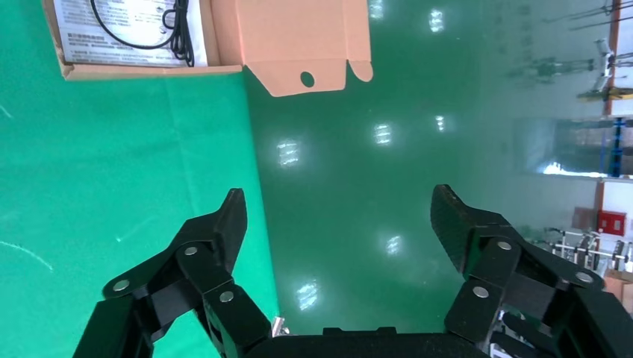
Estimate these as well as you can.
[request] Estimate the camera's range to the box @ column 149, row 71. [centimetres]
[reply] Somewhere near 35.3 centimetres.
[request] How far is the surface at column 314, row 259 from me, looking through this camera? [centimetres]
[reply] 59.2 centimetres.
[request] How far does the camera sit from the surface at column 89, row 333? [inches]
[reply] Somewhere near 3.0 inches.
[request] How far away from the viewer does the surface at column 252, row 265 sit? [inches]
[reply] It's roughly 19.8 inches from the lens.
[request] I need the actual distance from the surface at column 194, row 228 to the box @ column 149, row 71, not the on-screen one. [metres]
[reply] They're about 0.306 metres apart.
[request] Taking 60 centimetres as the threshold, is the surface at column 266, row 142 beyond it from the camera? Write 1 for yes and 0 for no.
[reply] 0
